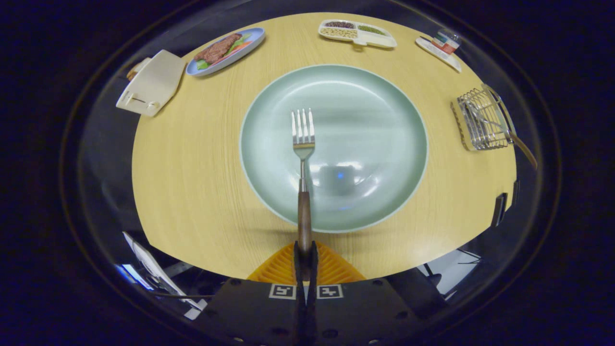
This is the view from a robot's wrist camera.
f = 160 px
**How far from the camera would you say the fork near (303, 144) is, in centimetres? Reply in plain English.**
The fork near (303, 144) sits about 16 centimeters away.

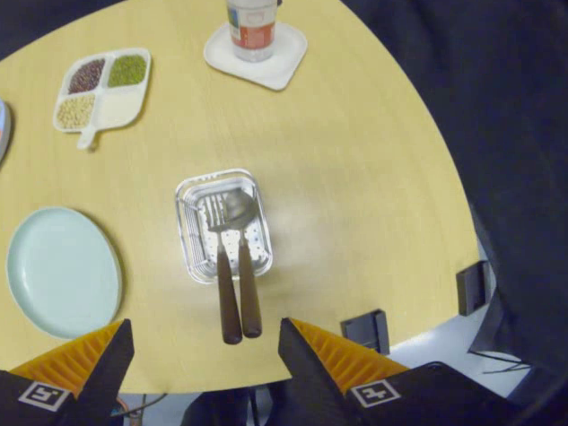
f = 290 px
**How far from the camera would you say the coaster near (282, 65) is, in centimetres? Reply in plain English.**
The coaster near (282, 65) sits about 36 centimeters away.

